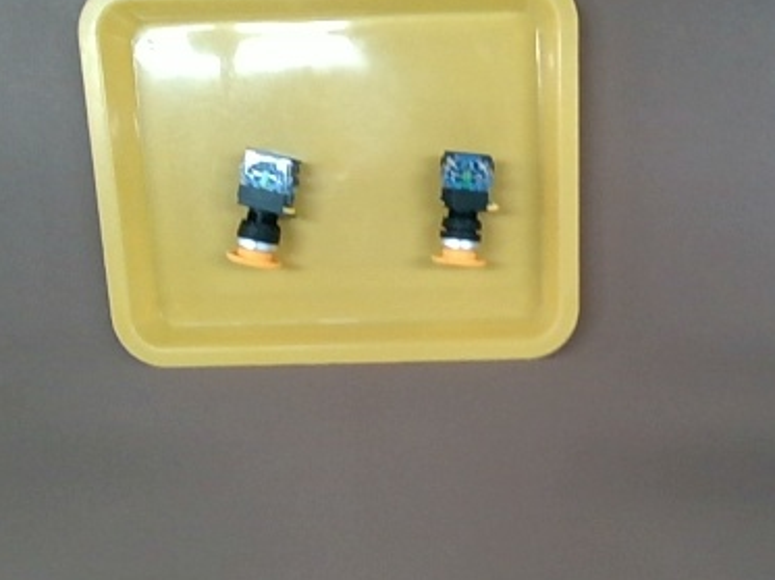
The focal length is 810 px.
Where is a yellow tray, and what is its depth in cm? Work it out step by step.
Pixel: (356, 71)
Edges: (93, 172), (577, 160)
Apparent size = √((577 - 93)² + (172 - 160)²) = 484 px
Physical size ≈ 33.6 cm
Distance = focal length · physical size / apparent size = 810 · 33.6 / 484 = 56.2 cm
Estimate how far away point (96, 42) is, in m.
0.539
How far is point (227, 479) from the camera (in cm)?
62.8
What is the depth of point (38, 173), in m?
0.584
